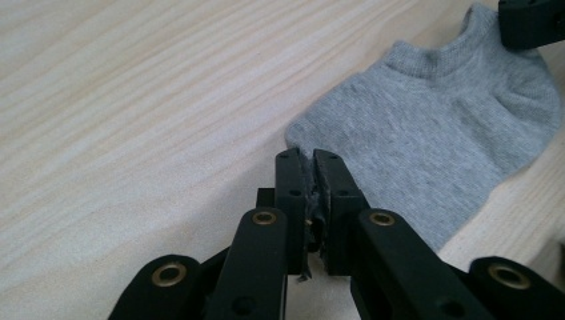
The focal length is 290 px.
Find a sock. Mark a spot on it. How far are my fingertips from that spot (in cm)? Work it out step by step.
Where the fingertips would meet: pixel (307, 179), depth: about 11.4 cm
Sock: pixel (440, 120), depth: about 12.9 cm
Ahead = object depth - fingertip depth = 12.9 - 11.4 = 1.5 cm
Right of the fingertips: about 6.1 cm
Down from the fingertips: about -2.5 cm
Distance = sqrt(ahead^2 + right^2 + down^2) = sqrt(1.5^2 + 6.1^2 + (-2.5)^2) = 6.8 cm
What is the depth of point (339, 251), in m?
0.075
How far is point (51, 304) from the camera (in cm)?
10.1
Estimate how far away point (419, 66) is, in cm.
14.1
